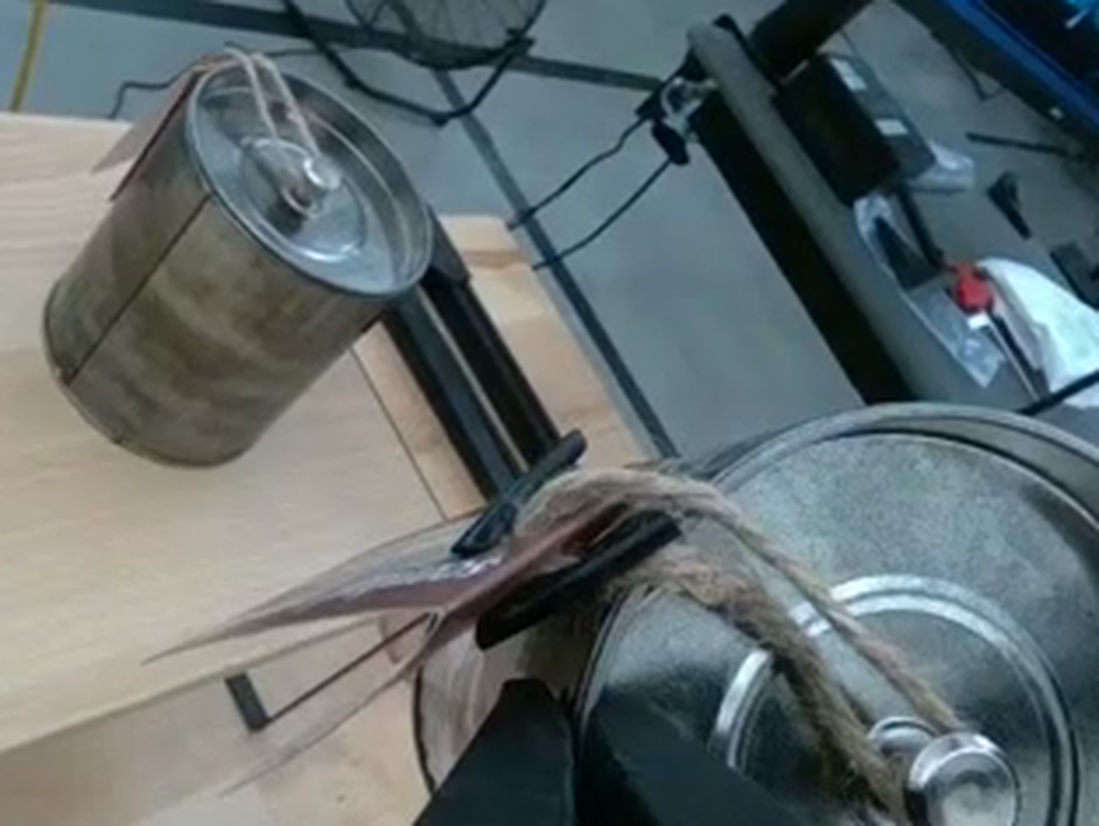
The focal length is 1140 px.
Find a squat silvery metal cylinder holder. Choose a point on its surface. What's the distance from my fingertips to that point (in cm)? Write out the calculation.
Where the fingertips would meet: at (562, 725), depth ≈ 11.0 cm
Squat silvery metal cylinder holder: at (257, 246), depth ≈ 27.5 cm
Ahead = object depth − fingertip depth = 27.5 − 11.0 = 16.5 cm
Right of the fingertips ≈ -5.9 cm
Down from the fingertips ≈ -8.7 cm
Total distance = √(ahead² + right² + down²) = √(16.5² + (-5.9)² + (-8.7)²) = 19.6 cm
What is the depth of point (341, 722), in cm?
51.9
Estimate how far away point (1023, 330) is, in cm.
99.7
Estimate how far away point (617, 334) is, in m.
2.535
